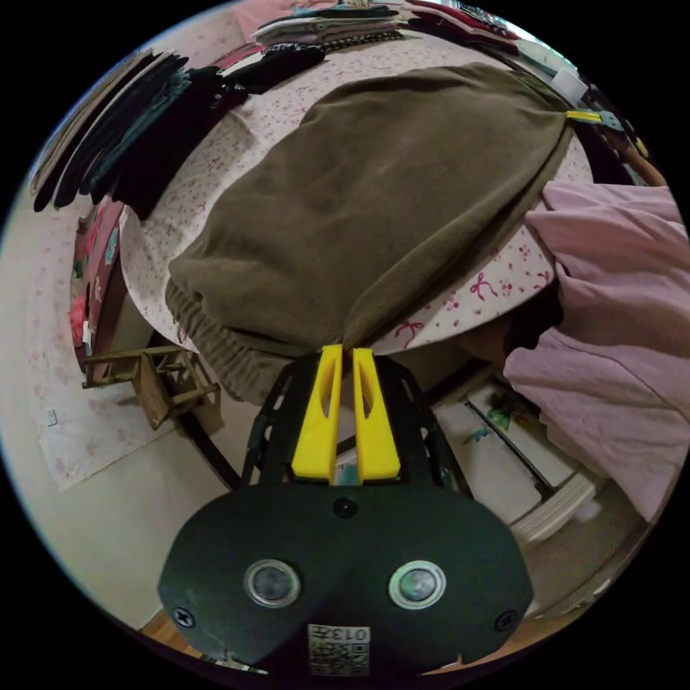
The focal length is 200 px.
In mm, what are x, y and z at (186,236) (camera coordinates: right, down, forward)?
(-333, -234, 296)

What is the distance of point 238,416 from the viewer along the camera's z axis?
1552 millimetres

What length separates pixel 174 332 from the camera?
1.070 ft

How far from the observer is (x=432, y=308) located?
0.787ft

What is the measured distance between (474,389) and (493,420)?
0.867 ft

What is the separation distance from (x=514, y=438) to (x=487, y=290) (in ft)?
1.497

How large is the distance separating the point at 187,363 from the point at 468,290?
1939 mm

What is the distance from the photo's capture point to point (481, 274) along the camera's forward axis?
0.226 meters

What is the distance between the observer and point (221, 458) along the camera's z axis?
1722 mm

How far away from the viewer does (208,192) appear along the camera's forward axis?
0.901 ft

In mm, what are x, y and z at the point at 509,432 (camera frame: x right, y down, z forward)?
(463, 235, 441)

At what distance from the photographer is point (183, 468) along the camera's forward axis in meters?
1.301

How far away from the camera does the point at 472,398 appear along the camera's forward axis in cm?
73.3

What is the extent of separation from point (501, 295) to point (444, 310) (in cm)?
9.2

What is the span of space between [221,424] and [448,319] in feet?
6.775

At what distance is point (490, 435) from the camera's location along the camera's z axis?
49.5 centimetres

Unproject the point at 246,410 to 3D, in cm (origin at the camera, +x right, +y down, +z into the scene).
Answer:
(-85.2, 49.6, 151.9)
